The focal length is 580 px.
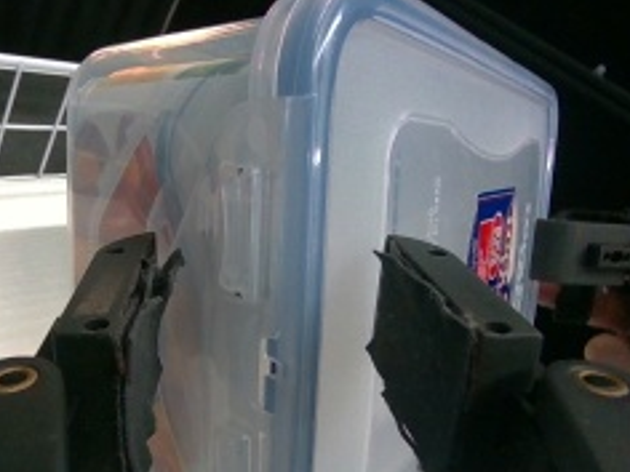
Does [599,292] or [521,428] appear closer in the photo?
[521,428]

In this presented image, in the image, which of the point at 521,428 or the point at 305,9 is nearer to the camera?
the point at 521,428

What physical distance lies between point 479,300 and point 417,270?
0.043 feet

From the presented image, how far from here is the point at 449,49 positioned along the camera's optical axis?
0.183m

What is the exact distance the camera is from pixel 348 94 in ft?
0.374

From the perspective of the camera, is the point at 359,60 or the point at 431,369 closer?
the point at 431,369

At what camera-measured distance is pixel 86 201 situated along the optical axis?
0.171m

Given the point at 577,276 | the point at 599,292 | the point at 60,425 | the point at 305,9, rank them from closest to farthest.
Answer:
the point at 60,425 < the point at 305,9 < the point at 577,276 < the point at 599,292

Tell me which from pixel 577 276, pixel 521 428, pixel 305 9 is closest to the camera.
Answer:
pixel 521 428

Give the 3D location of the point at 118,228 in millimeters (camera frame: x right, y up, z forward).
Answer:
(-57, 2, 162)

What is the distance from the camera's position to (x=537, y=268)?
0.761 ft

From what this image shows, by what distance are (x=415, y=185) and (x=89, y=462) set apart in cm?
12.3

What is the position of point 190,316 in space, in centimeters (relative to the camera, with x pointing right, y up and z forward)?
(-2.9, -1.9, 13.2)

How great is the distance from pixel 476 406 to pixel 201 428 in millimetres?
73

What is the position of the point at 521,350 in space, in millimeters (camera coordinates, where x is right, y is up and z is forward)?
(27, -15, 81)

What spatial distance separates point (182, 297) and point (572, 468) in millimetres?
91

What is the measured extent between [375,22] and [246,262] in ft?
0.184

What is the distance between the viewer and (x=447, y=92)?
18.5 centimetres

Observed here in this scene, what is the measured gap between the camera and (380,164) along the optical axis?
14.2 centimetres

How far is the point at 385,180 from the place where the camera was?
148 mm

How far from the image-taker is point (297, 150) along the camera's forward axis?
3.90 inches

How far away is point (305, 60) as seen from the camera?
0.324 ft
